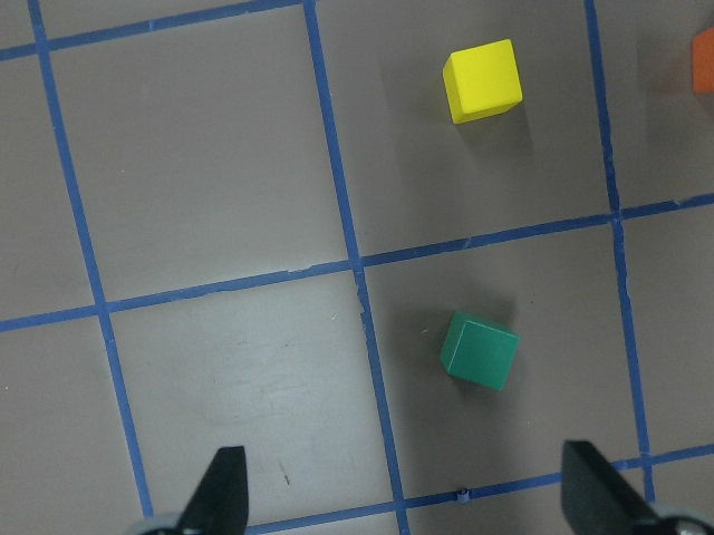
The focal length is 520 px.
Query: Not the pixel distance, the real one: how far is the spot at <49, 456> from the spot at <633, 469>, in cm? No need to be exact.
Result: About 56cm.
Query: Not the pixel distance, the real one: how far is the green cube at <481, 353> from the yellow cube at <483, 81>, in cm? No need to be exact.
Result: About 22cm.
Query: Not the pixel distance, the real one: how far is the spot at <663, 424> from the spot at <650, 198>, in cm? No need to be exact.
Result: About 22cm.
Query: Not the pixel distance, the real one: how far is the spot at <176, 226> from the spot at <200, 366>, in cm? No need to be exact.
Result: About 13cm.
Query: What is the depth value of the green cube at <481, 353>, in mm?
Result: About 433mm.
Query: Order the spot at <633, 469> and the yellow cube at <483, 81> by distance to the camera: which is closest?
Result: The yellow cube at <483, 81>.
